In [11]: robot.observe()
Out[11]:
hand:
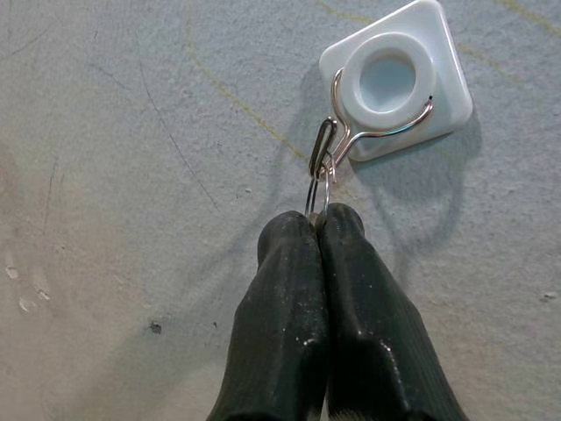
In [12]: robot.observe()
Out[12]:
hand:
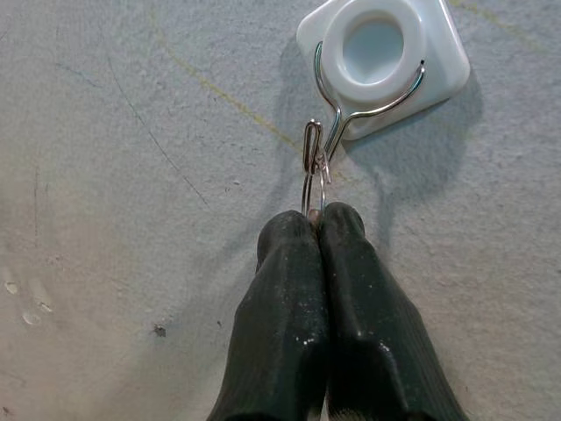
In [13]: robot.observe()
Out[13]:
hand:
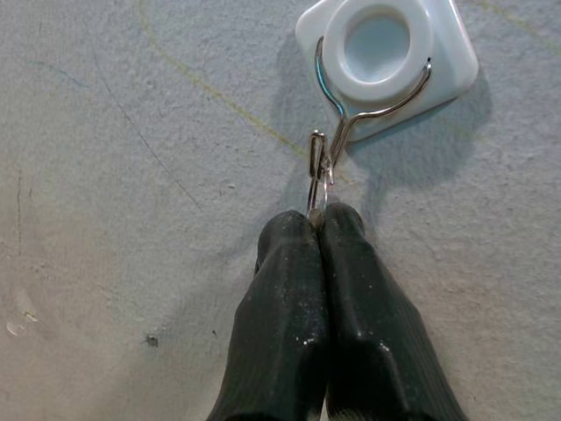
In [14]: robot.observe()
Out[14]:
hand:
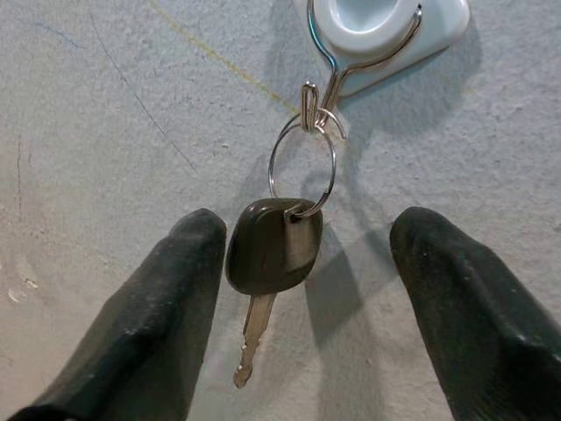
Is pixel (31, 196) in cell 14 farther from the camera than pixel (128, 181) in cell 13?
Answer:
Yep
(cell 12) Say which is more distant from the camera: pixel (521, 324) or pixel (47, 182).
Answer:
Pixel (47, 182)
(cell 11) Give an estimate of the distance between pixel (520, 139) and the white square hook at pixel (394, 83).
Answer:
About 1.6 in
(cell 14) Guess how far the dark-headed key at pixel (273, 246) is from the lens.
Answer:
About 4.1 in
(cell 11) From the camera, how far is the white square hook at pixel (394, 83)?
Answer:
About 4.6 in
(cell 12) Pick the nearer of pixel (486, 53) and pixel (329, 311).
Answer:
Pixel (329, 311)
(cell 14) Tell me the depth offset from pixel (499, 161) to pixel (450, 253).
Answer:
About -1.0 in
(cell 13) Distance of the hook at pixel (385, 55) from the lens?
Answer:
About 3.9 in
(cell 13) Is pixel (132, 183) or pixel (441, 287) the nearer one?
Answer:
Pixel (441, 287)
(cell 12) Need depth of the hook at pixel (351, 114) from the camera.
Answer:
About 4.5 in
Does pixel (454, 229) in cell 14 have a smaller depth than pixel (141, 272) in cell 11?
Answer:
Yep
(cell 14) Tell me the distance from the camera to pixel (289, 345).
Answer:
About 5.8 in
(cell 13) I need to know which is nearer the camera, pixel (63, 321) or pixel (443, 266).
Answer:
Pixel (443, 266)
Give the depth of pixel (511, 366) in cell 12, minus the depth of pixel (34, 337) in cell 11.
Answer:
-5.5 in
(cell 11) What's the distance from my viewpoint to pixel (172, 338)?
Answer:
About 7.4 in
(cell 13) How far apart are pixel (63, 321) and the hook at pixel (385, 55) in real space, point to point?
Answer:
About 8.7 in
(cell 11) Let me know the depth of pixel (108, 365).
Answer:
About 8.6 in
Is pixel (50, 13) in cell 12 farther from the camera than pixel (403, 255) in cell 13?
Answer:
Yep
